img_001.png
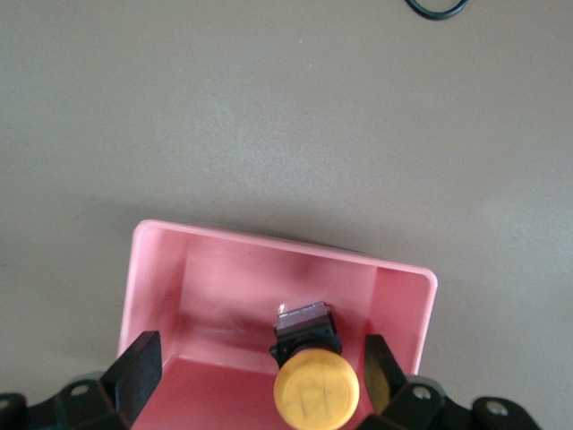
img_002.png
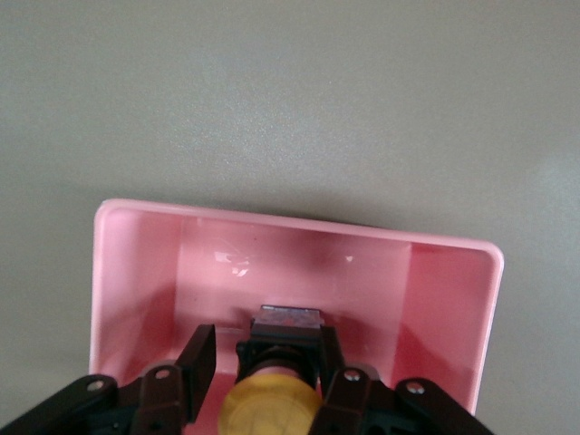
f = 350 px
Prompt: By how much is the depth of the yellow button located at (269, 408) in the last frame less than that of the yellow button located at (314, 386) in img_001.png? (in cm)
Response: 3.6

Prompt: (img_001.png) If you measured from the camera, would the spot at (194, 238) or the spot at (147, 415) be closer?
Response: spot at (147, 415)

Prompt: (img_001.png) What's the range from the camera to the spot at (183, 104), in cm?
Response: 22.4

